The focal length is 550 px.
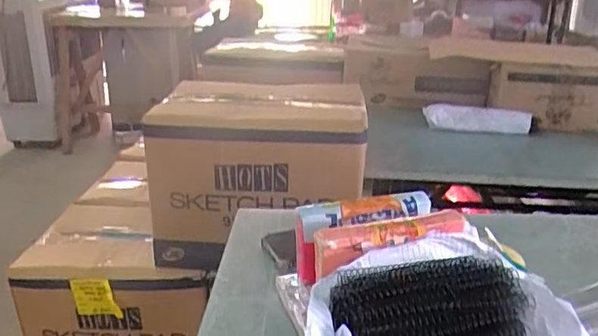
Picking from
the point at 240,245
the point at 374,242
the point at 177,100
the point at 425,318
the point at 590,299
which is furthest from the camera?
the point at 177,100

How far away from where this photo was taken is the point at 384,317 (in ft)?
1.543

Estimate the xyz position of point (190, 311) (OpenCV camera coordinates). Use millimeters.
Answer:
(-265, 350, 1353)

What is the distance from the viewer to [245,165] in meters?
1.272

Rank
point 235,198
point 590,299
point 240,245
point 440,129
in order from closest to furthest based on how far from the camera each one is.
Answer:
point 590,299 < point 240,245 < point 235,198 < point 440,129

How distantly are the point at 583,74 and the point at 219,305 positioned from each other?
167.9 cm

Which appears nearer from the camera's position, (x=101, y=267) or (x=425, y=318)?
(x=425, y=318)

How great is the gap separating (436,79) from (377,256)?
73.34 inches

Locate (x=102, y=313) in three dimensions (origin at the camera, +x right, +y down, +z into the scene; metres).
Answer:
(-0.488, 0.362, 1.378)

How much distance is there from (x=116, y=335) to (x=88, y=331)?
0.079 m

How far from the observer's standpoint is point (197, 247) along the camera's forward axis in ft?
4.384

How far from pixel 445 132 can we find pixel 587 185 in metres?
0.456

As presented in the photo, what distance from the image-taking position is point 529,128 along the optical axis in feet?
5.859

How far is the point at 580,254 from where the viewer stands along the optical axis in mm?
755

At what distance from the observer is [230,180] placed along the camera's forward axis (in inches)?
51.44

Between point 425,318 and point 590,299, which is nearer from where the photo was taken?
point 425,318

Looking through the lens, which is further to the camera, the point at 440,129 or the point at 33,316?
the point at 440,129

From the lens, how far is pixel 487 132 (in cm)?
179.9

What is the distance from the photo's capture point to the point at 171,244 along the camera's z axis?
1.349 metres

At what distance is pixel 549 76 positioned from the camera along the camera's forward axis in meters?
1.866

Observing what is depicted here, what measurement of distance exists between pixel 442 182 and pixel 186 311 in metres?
0.733

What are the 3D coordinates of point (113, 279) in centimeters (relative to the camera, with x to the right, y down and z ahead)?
(-45.5, 27.3, 135.5)

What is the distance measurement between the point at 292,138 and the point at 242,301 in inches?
26.63
